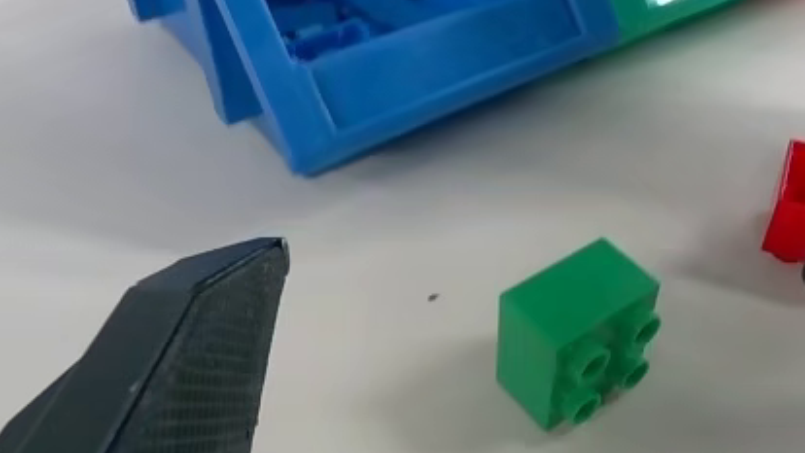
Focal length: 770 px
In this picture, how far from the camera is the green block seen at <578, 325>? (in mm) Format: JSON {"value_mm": 167}
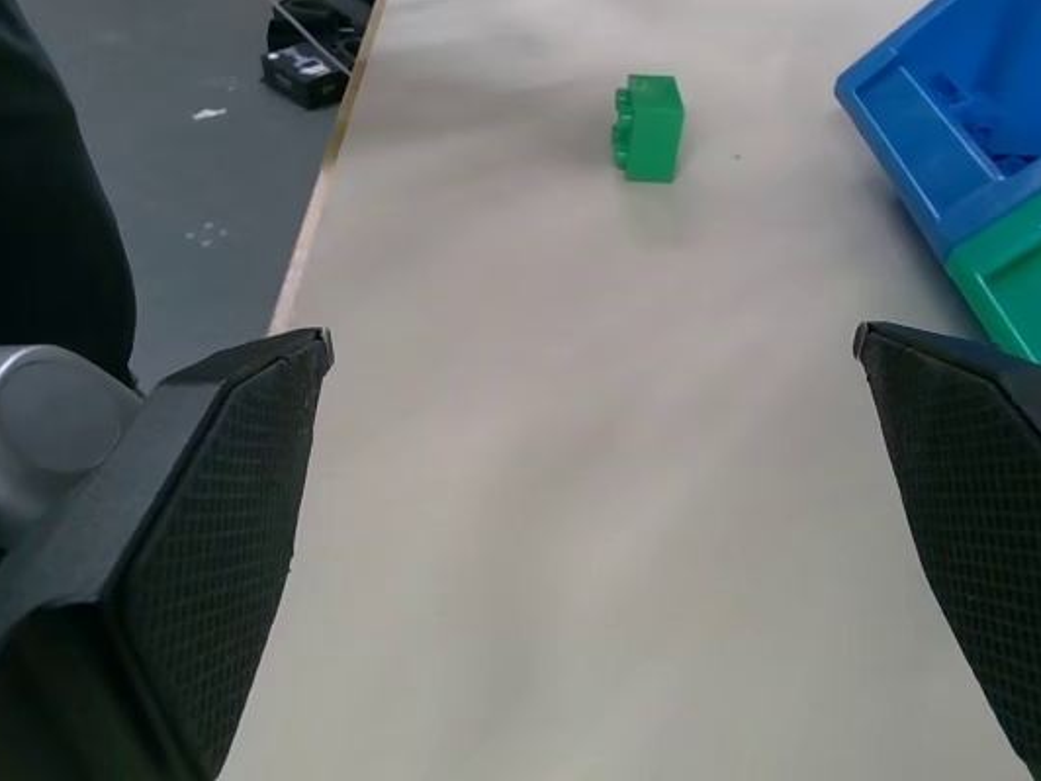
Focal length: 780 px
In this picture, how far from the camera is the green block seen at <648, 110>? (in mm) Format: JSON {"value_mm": 292}
